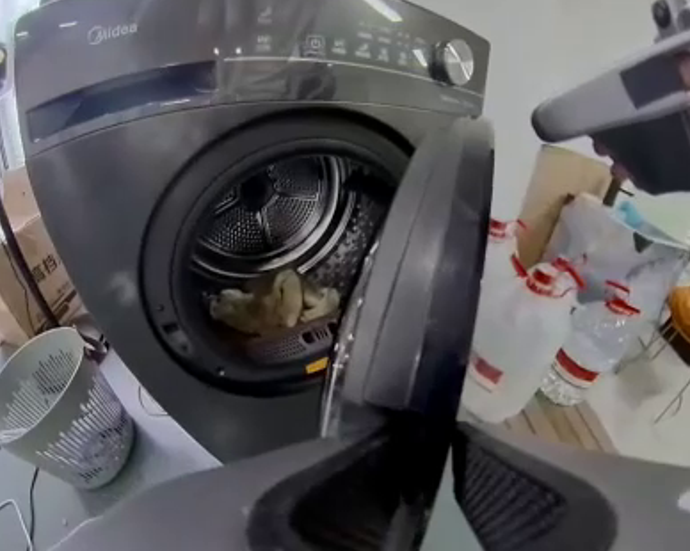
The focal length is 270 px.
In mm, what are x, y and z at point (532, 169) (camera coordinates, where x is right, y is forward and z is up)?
(827, 995, 512)

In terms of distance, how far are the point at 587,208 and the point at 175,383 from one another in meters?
1.486

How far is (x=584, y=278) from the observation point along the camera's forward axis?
772mm

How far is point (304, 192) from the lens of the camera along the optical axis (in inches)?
31.80

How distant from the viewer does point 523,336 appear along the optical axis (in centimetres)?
54.3

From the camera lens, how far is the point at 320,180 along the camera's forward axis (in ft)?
2.631

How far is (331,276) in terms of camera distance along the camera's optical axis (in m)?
0.863

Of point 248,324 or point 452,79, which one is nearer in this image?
point 452,79

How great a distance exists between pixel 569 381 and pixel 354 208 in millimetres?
1001

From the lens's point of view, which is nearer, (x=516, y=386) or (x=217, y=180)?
(x=217, y=180)

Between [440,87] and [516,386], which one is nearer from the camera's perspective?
[440,87]

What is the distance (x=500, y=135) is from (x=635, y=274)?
0.804m

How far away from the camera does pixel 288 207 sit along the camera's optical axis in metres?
0.813

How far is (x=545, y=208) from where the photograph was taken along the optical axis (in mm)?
1069

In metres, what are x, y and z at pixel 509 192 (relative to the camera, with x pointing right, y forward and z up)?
(0.739, 1.065, 0.404)

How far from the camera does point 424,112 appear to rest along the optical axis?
0.328 meters

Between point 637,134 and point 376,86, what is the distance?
0.883 feet

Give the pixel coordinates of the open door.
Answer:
(427,255)
